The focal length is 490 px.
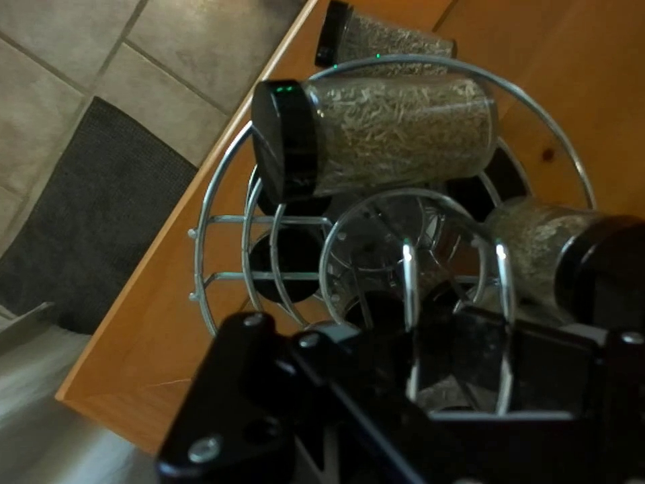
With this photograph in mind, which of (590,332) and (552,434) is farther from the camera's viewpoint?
(590,332)

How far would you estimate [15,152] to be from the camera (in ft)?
4.13

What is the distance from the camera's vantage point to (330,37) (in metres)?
0.32

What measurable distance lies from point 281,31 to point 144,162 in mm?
462

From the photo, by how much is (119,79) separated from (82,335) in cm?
63.1

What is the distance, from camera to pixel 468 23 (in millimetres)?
354

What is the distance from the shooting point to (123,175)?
4.129 feet

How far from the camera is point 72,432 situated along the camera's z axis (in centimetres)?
98.3

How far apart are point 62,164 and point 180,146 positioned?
29.6 centimetres

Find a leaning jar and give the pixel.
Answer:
(590, 262)

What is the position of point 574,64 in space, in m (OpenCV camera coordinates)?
(0.188, -0.132, 0.359)

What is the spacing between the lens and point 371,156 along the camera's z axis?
0.597ft

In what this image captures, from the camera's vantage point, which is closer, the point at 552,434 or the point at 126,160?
the point at 552,434

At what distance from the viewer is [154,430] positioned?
425 mm

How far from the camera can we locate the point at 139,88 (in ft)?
3.99

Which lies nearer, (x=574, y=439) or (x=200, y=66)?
(x=574, y=439)

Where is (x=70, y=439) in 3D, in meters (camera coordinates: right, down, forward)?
(-0.478, 0.376, 0.967)

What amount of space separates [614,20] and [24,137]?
51.36 inches
